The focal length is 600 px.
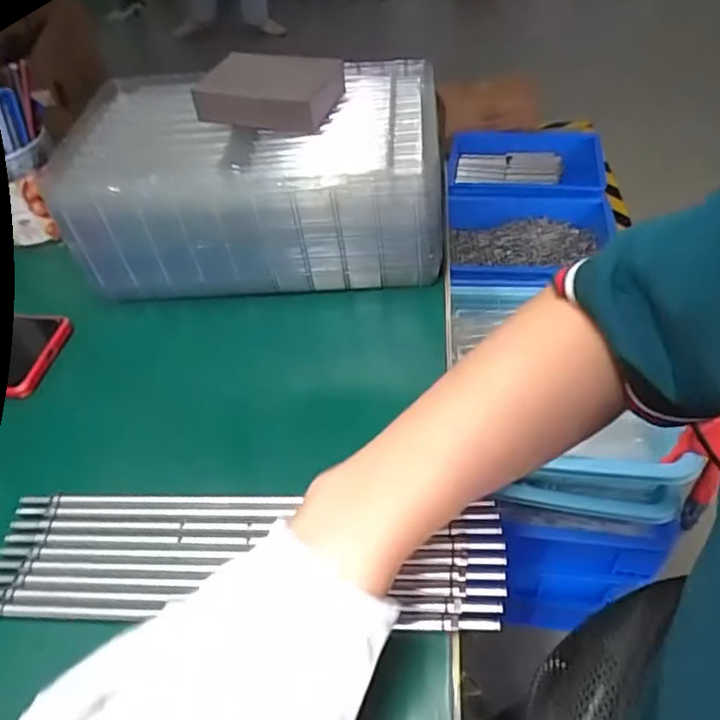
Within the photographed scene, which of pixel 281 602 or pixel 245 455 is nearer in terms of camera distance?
pixel 281 602

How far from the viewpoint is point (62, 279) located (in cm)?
46.4

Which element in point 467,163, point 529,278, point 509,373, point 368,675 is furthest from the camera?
point 467,163

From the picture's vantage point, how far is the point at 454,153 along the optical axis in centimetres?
175.2

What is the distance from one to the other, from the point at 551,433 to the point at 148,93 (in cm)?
41.8

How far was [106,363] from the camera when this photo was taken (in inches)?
20.35

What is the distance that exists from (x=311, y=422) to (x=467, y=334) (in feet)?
0.988

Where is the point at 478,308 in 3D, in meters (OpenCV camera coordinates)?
(0.166, -0.073, 0.846)

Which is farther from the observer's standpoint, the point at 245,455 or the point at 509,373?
the point at 245,455

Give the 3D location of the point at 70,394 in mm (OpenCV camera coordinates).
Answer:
(-252, 30, 526)

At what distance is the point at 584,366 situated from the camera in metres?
0.296

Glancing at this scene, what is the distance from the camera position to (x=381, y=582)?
0.797 feet

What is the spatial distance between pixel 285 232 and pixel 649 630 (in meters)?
0.333

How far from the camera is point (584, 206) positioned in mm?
1492

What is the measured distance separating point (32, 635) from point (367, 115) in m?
0.391

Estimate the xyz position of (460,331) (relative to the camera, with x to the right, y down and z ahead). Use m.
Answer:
(0.131, -0.037, 0.782)

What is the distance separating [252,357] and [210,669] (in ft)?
0.999

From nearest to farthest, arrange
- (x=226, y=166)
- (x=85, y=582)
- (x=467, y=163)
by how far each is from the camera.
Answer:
(x=85, y=582) → (x=226, y=166) → (x=467, y=163)

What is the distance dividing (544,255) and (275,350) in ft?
3.372

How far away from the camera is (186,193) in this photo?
41.7cm

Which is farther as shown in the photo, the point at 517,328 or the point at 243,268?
the point at 243,268

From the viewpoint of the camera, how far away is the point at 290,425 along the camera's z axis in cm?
55.9

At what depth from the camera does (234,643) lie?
9.63 inches
